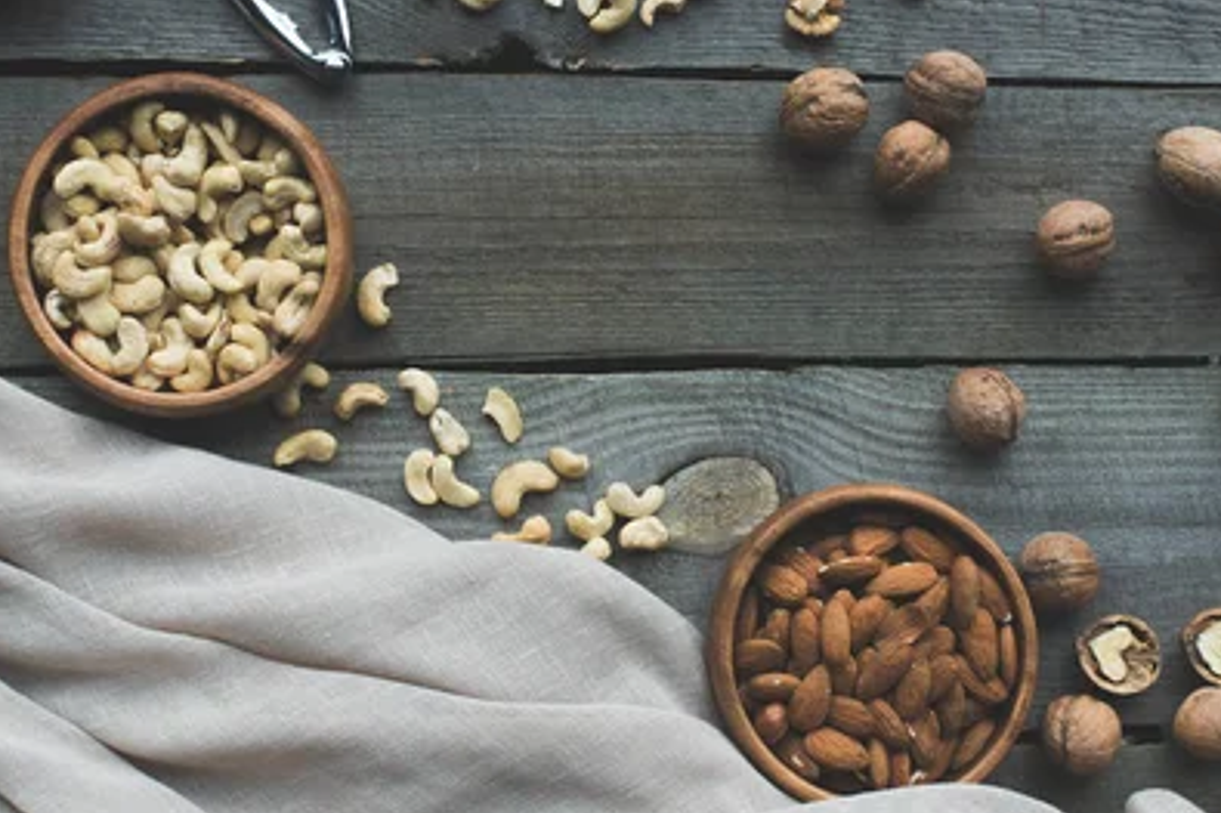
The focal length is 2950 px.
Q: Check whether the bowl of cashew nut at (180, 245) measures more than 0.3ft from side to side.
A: yes
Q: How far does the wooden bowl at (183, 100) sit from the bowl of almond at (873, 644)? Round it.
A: 1ft
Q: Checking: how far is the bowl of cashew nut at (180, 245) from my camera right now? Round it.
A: 4ft
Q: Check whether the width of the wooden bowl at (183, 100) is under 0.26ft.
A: no
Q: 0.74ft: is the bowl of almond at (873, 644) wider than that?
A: no
